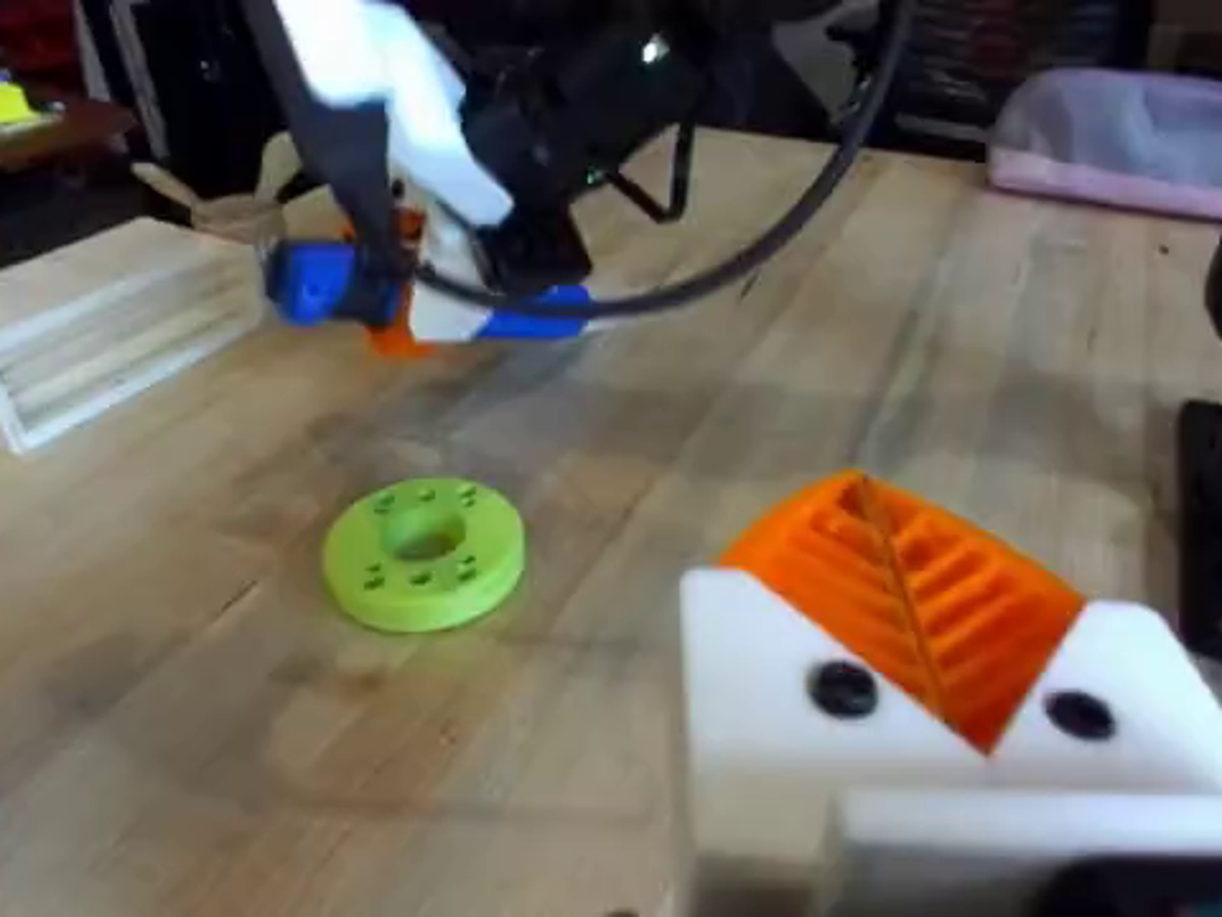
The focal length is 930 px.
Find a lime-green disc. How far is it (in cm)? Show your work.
Location: (426, 538)
Edges: (324, 555), (523, 555)
Size in pixels = 523 - 324 = 199 px
Actual size ≈ 8.7 cm
Depth = focal length × actual size / size in pixels = 930 × 8.7 / 199 = 40.7 cm
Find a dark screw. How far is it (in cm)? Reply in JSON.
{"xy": [838, 683], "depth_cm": 11.4}
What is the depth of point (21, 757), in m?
0.345
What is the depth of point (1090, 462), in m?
0.490
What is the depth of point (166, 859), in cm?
31.1
